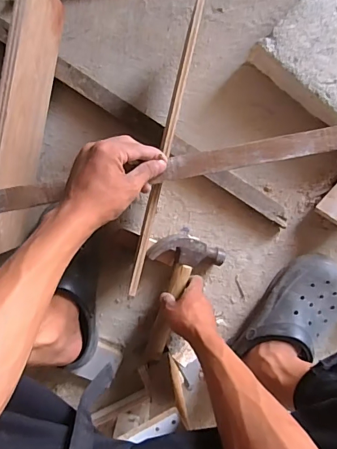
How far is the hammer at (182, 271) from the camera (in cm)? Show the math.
Edges: (222, 250), (146, 363)
Real span across the line of sight ≈ 22.8 cm
Span in the image = √((222 - 146)² + (363 - 250)²) = 136 px
Focal length ≈ 390 px
Depth = focal length × real span / span in the image = 390 × 22.8 / 136 = 65.4 cm
